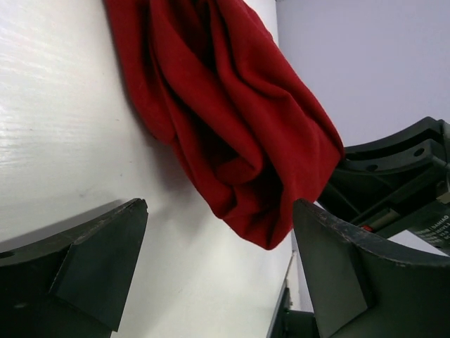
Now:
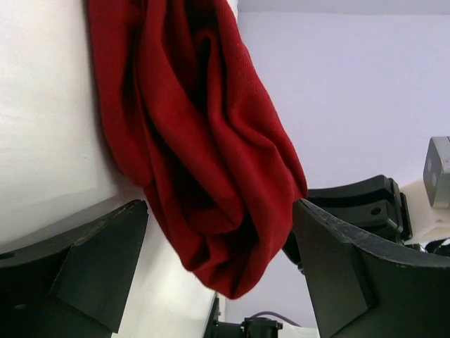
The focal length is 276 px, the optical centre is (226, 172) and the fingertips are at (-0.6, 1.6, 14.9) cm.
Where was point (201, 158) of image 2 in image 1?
[214, 110]
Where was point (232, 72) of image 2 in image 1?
[231, 27]
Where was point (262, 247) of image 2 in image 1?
[286, 191]
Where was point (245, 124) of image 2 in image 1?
[255, 76]
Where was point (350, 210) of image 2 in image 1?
[393, 157]
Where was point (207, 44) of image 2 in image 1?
[207, 7]
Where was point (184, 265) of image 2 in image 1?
[215, 213]
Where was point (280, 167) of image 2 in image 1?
[298, 115]
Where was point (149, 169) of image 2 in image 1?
[171, 126]
